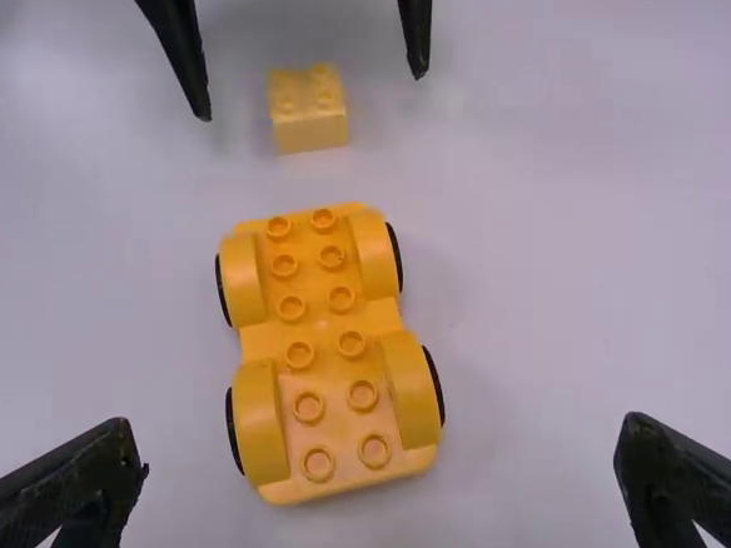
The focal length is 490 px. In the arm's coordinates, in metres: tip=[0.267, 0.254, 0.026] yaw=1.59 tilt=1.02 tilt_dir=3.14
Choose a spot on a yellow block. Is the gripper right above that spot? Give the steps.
Yellow block: at (336, 397)
Going straight down, the gripper lands at: (374, 482)
Offset right in the image ~ -0.011 m
Offset up in the image ~ 0.023 m
Image right, in the arm's axes = (cos(yaw), sin(yaw)) = (cos(1.59), sin(1.59)) = (-0.019, 1.000)
Image up, in the arm's axes = (-sin(yaw), cos(yaw)) = (-1.000, -0.019)
Move = offset right * image right + offset up * image up = -0.011 * (-0.019, 1.000) + 0.023 * (-1.000, -0.019) = (-0.023, -0.011) m
Target = tip + move = (0.267, 0.254) + (-0.023, -0.011) = (0.244, 0.243) m
Distance to move = sqrt((-0.023)**2 + (-0.011)**2) = 0.025 m
Lined up (within 0.02 m)? 0.025 >= 0.02, so no
